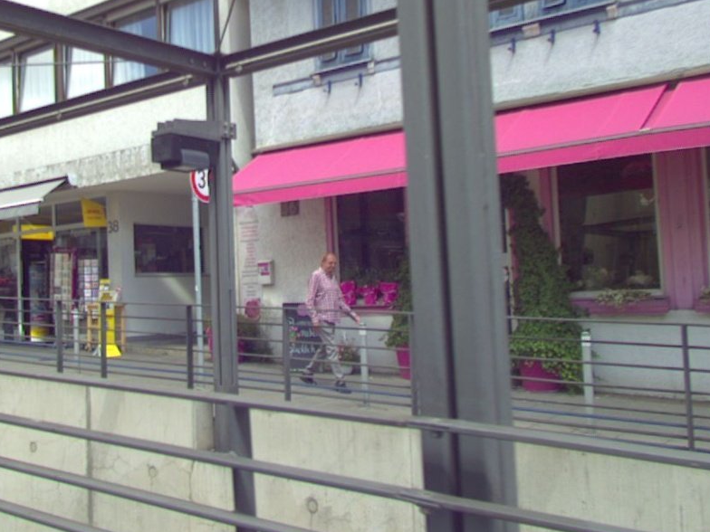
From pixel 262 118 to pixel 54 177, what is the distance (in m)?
4.18

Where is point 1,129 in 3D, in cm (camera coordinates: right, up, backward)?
(-278, 105, -678)

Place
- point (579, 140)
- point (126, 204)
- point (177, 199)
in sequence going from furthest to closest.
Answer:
1. point (177, 199)
2. point (126, 204)
3. point (579, 140)

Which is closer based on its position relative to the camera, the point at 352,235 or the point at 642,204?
the point at 352,235

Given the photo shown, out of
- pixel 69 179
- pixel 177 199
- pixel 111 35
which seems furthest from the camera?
pixel 177 199

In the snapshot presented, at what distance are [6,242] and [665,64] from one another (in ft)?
42.3

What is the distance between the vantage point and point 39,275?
17.9 meters

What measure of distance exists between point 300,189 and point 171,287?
228 inches

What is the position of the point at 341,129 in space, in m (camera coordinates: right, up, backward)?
(-0.23, 1.97, -13.52)

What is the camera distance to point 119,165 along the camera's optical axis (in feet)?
48.1

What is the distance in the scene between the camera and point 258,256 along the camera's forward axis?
1444cm

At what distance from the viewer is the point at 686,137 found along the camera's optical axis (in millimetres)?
9730

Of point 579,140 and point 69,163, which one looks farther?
point 69,163

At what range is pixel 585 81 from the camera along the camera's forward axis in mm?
11656

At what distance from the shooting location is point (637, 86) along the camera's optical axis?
11.2m

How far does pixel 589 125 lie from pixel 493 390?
3199 millimetres

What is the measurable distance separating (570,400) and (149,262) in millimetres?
9165

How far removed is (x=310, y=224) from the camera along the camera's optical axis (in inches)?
547

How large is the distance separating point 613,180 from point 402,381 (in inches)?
307

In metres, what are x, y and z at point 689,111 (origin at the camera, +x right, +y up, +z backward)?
(3.33, 1.55, -9.98)

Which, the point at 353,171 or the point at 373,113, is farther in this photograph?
the point at 373,113

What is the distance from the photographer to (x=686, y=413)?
33.5 ft

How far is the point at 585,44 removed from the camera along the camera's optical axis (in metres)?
11.7
